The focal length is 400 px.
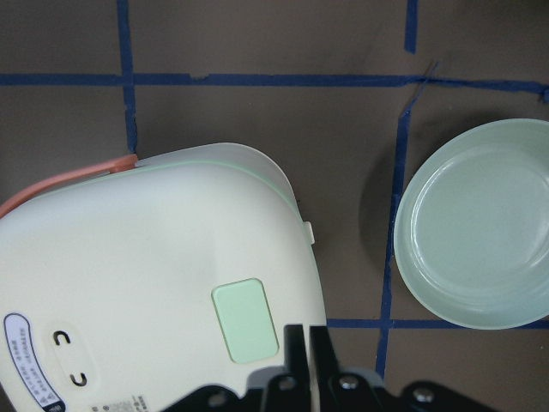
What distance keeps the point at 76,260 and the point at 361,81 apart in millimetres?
265

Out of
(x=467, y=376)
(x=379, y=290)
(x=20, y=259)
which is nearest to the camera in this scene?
(x=20, y=259)

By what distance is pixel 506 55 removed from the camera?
1.114 ft

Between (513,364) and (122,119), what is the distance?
465mm

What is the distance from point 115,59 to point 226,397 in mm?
321

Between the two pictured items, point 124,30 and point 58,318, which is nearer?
point 58,318

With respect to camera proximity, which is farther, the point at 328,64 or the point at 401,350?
the point at 401,350

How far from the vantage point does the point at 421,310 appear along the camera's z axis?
1.321 ft

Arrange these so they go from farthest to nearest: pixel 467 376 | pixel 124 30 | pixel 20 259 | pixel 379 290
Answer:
pixel 467 376
pixel 379 290
pixel 124 30
pixel 20 259

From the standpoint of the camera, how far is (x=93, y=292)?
7.57 inches

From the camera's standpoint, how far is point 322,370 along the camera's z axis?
0.124 metres

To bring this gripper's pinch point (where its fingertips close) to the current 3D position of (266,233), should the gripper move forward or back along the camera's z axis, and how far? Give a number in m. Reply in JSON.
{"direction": "forward", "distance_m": 0.036}

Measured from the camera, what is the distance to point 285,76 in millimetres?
345

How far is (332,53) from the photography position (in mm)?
340

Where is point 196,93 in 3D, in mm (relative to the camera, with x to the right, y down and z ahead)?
(-74, -96, 349)

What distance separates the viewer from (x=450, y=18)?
0.332 m

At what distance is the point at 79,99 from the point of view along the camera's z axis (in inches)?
13.80

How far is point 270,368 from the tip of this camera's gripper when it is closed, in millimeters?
53

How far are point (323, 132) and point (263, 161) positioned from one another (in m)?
0.073

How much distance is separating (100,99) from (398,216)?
283 mm

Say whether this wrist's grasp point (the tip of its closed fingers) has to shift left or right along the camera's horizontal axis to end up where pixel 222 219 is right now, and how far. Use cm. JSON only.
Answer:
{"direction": "left", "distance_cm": 3.8}

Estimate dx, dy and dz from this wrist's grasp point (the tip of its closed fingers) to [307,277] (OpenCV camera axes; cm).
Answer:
(0.4, -2.2, 4.6)

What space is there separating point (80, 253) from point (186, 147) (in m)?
0.187

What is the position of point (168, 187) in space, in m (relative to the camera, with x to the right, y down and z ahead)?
(-0.054, -0.008, 0.193)

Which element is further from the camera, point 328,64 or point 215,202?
point 328,64

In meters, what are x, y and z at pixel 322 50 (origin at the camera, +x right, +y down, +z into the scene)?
(0.037, -0.131, 0.339)

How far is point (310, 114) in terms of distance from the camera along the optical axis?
1.157 feet
